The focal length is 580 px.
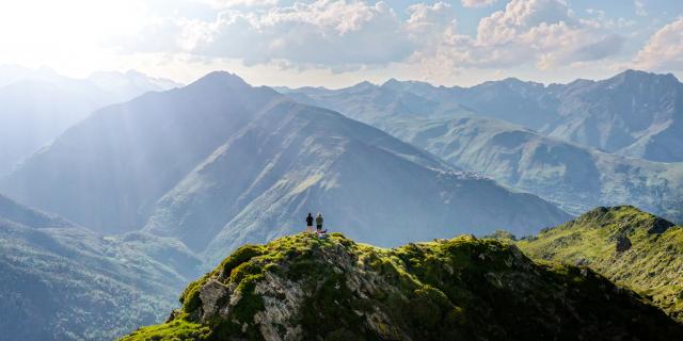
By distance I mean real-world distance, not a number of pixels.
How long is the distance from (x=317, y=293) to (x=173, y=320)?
1903 cm

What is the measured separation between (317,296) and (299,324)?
5.42 m

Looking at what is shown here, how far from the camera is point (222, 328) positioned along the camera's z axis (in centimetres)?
6838

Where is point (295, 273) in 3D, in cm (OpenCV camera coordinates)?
(-629, 1396, 7838)

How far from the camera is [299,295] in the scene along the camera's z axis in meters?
75.8

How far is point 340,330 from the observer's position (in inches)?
2859

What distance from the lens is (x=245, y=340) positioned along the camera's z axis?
67.8m

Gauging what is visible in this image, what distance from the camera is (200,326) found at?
2746 inches

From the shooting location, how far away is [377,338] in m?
74.2

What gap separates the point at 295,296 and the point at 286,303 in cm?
189

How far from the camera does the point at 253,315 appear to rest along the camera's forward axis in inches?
2749

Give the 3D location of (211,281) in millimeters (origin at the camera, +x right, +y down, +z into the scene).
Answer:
(-16859, 14500, 75188)

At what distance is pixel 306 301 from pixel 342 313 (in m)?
4.89

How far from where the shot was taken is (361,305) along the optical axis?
78000 millimetres

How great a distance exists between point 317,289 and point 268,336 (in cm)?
1096

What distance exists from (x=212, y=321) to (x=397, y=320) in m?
25.3

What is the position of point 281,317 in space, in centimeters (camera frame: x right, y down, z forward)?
(-746, 1814, 7150)

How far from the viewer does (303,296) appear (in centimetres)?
7600
